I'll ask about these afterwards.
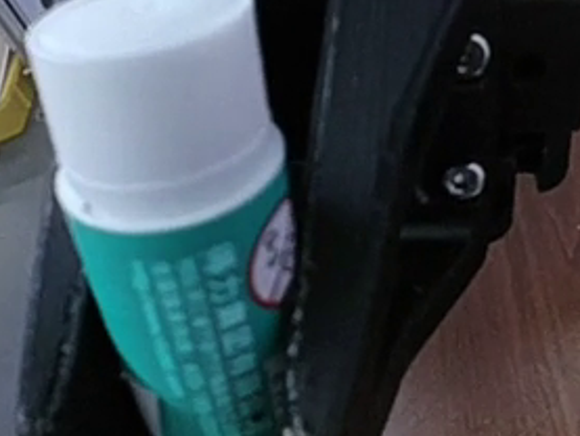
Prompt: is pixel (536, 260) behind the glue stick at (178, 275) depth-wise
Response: yep

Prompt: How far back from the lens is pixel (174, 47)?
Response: Roughly 4.6 centimetres from the viewpoint.

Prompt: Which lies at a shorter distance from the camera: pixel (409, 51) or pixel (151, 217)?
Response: pixel (151, 217)

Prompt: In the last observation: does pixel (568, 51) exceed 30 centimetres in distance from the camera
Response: nope

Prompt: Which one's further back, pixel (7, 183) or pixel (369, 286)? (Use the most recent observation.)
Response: Pixel (7, 183).

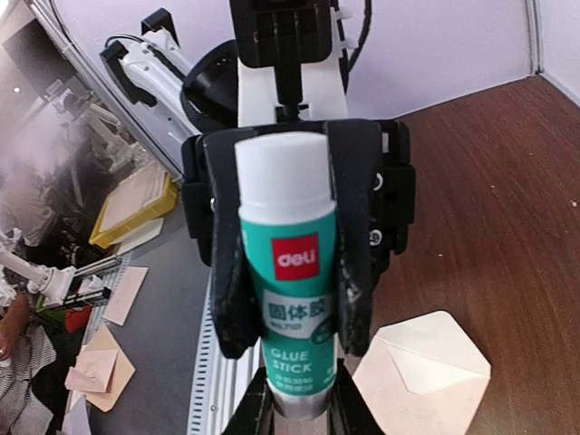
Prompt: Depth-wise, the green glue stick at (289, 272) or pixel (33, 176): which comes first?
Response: The closer one is the green glue stick at (289, 272).

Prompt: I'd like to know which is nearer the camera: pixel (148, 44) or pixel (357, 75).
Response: That's pixel (148, 44).

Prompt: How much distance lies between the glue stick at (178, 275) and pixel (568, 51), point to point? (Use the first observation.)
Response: I'd say 8.9 centimetres.

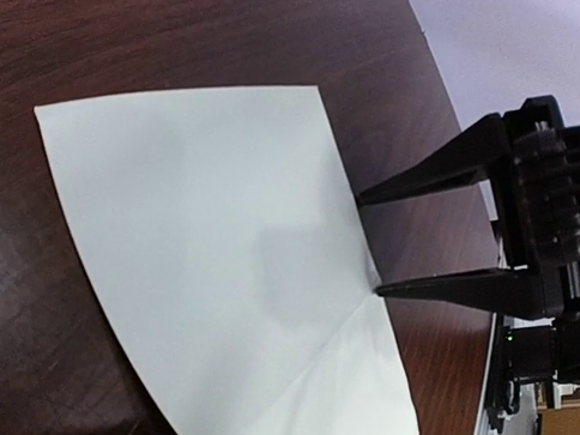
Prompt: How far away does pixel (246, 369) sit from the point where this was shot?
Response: Around 12.2 centimetres.

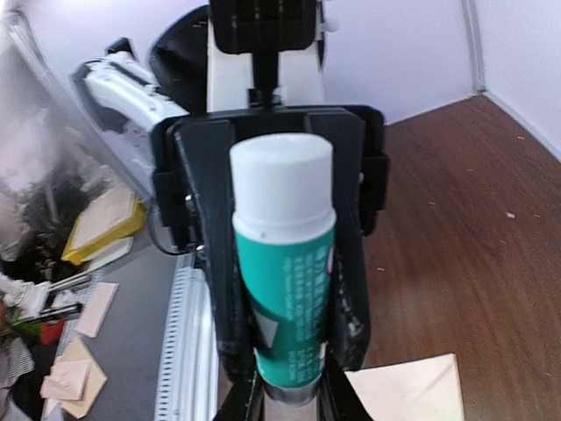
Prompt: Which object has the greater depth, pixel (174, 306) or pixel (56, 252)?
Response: I'd go with pixel (56, 252).

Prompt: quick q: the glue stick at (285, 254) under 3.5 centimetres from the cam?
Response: nope

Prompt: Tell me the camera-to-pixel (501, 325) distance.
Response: Around 29.4 centimetres.

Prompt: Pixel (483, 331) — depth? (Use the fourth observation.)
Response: Approximately 30.3 centimetres.

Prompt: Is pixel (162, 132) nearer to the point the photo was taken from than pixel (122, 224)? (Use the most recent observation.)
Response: yep

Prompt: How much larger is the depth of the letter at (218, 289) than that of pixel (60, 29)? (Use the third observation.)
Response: 2.9 centimetres, approximately.

